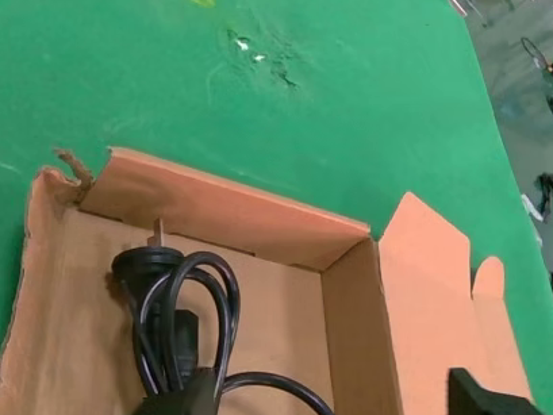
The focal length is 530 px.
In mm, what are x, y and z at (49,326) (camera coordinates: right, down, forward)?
(-108, 56, 256)

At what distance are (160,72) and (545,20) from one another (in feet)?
15.416

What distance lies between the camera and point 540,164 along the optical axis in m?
2.840

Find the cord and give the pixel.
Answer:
(179, 316)

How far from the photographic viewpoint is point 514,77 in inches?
127.64

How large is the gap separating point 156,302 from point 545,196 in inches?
112.04

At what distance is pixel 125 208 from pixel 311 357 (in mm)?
152

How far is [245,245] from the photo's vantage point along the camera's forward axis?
1.117 feet

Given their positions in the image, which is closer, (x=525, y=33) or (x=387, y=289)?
(x=387, y=289)

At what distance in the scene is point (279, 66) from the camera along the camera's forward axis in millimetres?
459

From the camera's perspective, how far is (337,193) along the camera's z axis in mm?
432

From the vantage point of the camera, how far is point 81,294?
27.5cm

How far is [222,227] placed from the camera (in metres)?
0.322

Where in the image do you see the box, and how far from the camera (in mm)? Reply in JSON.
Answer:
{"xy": [225, 211], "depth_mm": 310}

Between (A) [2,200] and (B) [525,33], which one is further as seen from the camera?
(B) [525,33]

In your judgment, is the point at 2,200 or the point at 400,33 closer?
the point at 2,200

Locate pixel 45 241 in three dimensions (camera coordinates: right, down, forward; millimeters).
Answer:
(-107, 15, 248)

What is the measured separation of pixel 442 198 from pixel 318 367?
25.3 centimetres

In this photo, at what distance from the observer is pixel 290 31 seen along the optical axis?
1.618ft
